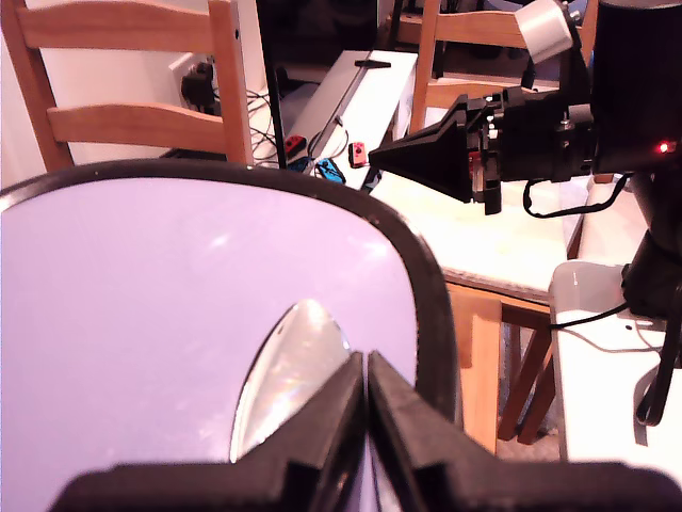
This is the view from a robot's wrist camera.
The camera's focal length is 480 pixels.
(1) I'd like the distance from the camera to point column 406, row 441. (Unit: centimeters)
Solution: Approximately 8.4cm.
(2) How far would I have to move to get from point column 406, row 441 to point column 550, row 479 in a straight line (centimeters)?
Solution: About 3.3cm, straight-line.
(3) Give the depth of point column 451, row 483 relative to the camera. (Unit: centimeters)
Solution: 5.5cm or so.
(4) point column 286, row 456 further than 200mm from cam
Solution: No.
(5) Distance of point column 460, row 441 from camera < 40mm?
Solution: No.
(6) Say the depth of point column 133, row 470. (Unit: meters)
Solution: 0.057m or so.
